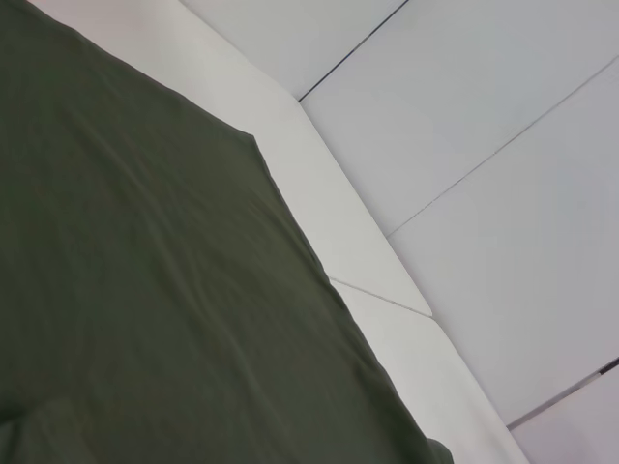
Input: I wonder if the surface at (x=364, y=66) is further away from the camera than the surface at (x=315, y=248). Yes or no?
Output: yes
Input: Where along the depth axis is the surface at (x=380, y=254), counting from the camera? In mm, please.
Output: approximately 963 millimeters
Input: What's the camera's distance to the surface at (x=398, y=17)? In mm, please.
Output: approximately 1190 millimeters
Input: How far back from the lens is the surface at (x=229, y=410)? In mm, please.
Output: approximately 374 millimeters
Input: Which is the closer of the two, the surface at (x=149, y=312) or the surface at (x=465, y=229)?
Output: the surface at (x=149, y=312)
Input: Calculate the distance from the surface at (x=398, y=17) to the surface at (x=465, y=229). In mm, please.
Output: approximately 469 millimeters
Input: Straight-line distance, the surface at (x=315, y=248) to the surface at (x=149, y=312)? In mm, please.
Output: approximately 371 millimeters
